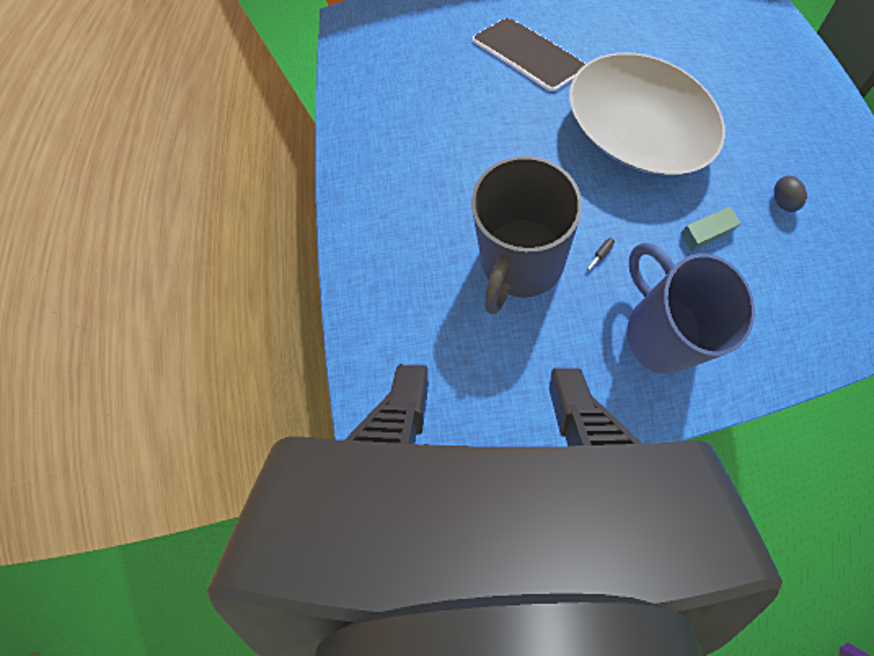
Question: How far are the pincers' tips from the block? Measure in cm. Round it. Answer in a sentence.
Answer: That's about 36 centimetres.

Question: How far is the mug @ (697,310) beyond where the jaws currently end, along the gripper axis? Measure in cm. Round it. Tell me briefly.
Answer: Something like 22 centimetres.

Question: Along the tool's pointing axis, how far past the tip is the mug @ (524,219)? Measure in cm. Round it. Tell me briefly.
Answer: 31 centimetres in the pointing direction.

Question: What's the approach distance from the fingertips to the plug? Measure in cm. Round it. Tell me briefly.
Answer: 27 centimetres from the fingertips.

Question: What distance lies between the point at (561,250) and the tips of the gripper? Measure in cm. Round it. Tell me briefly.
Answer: Around 20 centimetres, I'd say.

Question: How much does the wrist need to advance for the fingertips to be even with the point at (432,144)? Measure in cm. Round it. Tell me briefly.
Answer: 39 centimetres more.

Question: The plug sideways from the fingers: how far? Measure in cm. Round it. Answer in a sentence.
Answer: My estimate is 13 centimetres right.

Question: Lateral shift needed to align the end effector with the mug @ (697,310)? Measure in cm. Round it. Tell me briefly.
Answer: Roughly 22 centimetres right.

